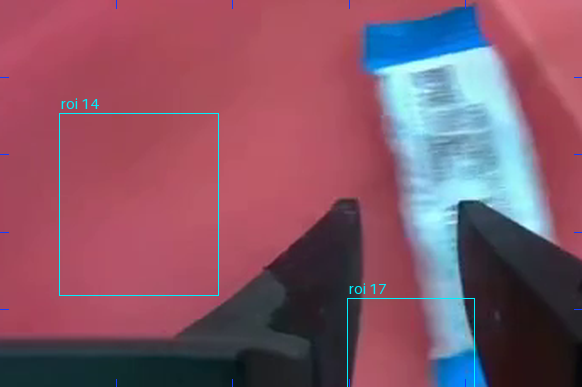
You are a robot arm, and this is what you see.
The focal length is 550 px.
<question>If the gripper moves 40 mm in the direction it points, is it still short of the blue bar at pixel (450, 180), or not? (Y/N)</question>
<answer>N.</answer>
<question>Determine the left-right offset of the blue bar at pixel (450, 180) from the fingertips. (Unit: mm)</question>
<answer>Right by 11 mm.</answer>
